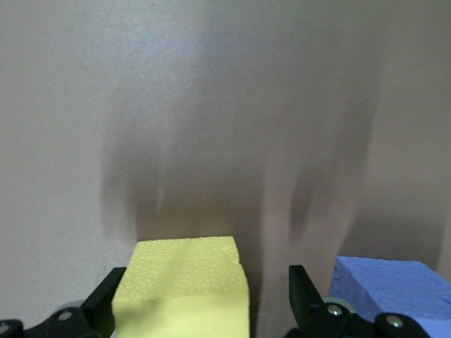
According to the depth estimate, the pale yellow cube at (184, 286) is 12.0 centimetres from the camera.
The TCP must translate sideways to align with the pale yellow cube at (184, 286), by 0.8 centimetres to the left.
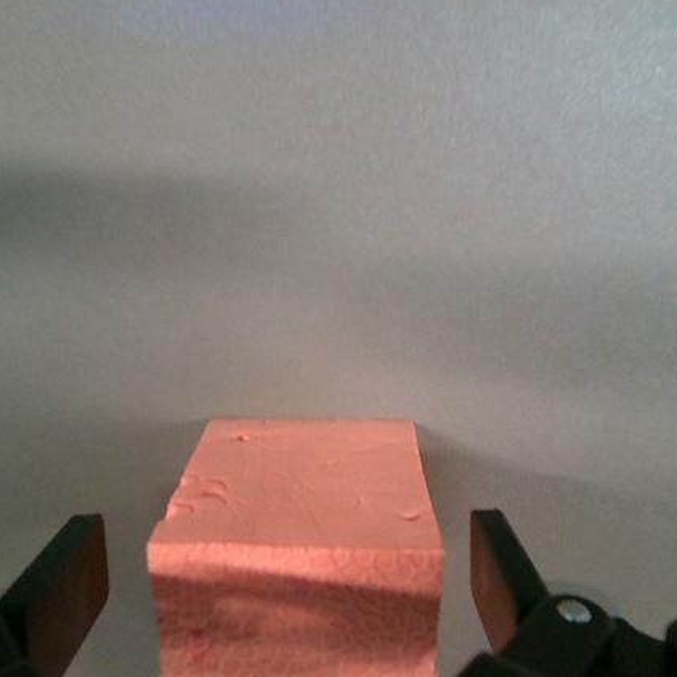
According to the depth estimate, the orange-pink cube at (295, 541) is 12.5 centimetres from the camera.
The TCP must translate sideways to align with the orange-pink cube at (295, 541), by 0.3 centimetres to the right.
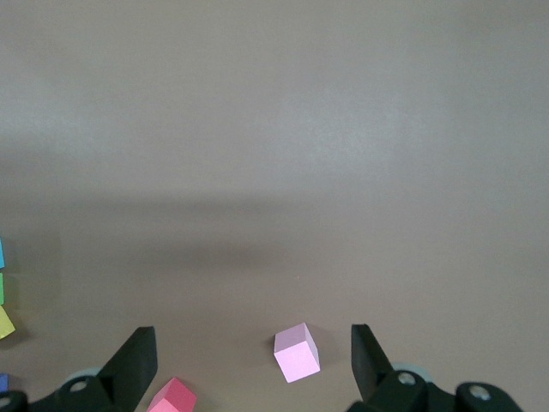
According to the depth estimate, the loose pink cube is 54.8 centimetres from the camera.
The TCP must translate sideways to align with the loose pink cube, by 4.6 centimetres to the right.
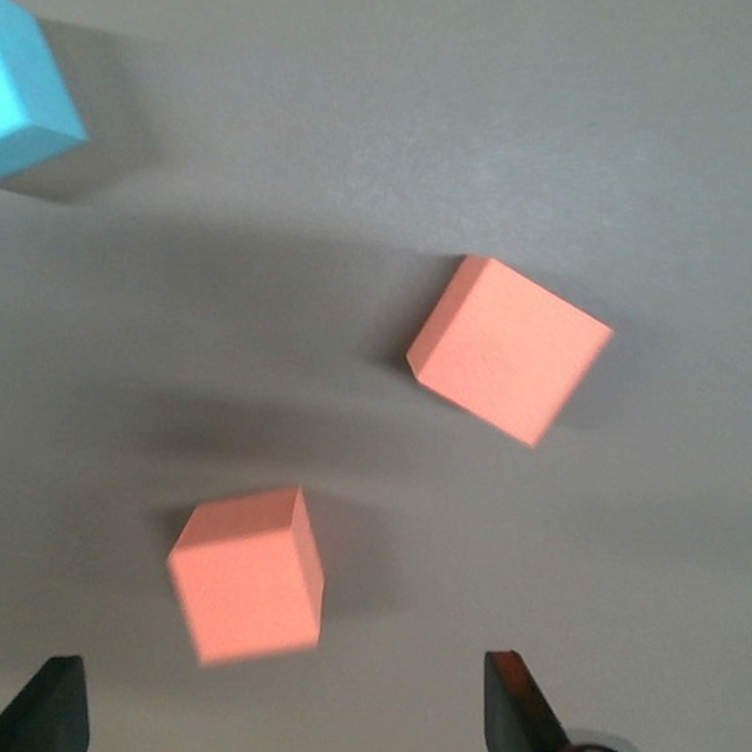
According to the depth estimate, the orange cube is 31.6 centimetres from the camera.
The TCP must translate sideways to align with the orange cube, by 2.7 centimetres to the left.
